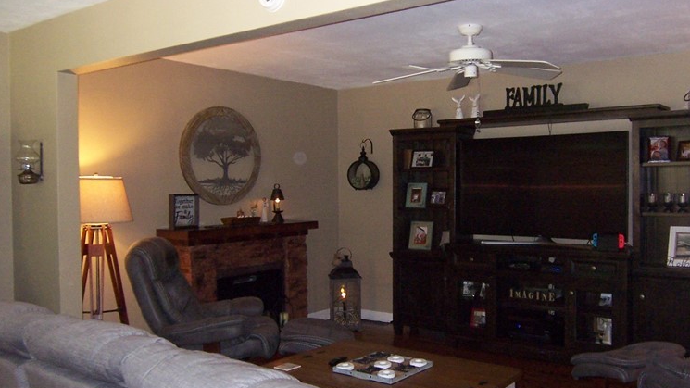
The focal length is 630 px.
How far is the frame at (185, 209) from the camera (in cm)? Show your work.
Opposite edges: (184, 193), (184, 228)
True size: about 28.2 cm
Size in the image = 228 - 193 = 35 px
Distance from the camera = focal length * true size / size in the image = 630 * 28.2 / 35 = 507.6 cm
